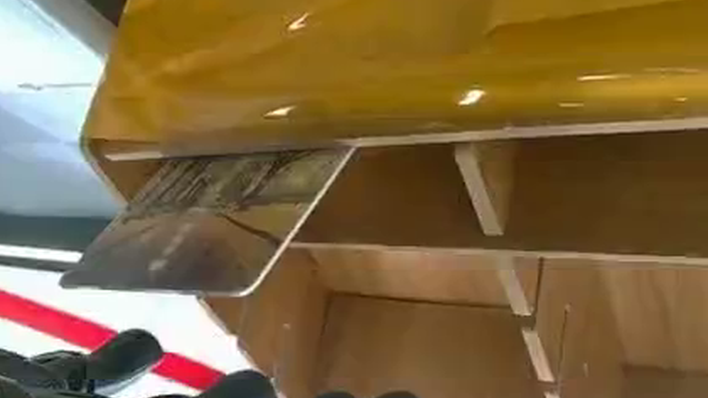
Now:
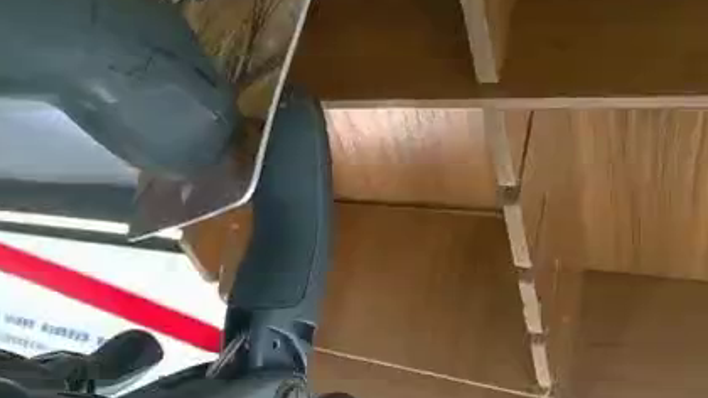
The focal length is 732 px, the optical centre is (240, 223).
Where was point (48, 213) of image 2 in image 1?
[40, 246]
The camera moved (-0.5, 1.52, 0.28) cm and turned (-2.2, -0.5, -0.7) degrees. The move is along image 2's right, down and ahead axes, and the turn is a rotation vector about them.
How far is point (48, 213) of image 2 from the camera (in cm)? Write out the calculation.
Same point in image 1: (40, 246)
Lens distortion: small
Without the rotation = (40, 246) rotated by (2.2, 0.5, 0.7) degrees = (47, 215)
Disparity in y = 215 - 213 = 2 px, too small to triangulate
Depth ~ 410.2 cm
